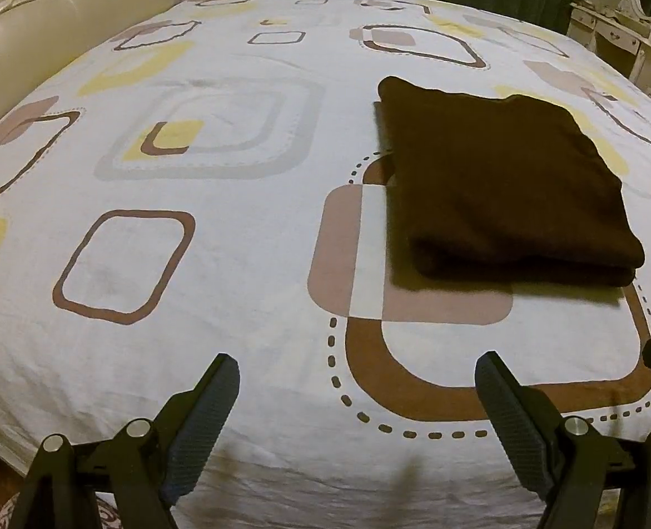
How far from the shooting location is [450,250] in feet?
0.60

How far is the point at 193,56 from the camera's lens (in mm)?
497

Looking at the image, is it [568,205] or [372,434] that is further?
[568,205]

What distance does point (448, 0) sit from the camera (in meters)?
2.07

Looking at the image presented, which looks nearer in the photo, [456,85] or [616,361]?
[616,361]

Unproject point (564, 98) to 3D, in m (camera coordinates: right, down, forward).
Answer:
(0.410, -0.295, 0.434)

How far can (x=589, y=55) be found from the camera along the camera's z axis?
0.83m

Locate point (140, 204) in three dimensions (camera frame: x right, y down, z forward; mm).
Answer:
(-153, -48, 249)

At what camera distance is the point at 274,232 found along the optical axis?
0.739 feet

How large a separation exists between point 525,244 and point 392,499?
0.16 metres

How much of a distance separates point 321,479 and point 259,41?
26.08 inches

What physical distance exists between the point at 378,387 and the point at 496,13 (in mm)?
3216

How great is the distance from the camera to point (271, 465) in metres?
0.14

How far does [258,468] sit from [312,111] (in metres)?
0.32

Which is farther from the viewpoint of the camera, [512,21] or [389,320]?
[512,21]

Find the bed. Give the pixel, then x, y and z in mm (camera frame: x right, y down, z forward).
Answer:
(243, 255), at (-52, -6, 213)

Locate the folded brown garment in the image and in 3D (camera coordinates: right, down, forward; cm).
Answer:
(504, 183), at (11.6, -5.4, 19.6)

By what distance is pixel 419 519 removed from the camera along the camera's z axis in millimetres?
118

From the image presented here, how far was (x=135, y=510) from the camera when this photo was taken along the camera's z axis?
4.6cm
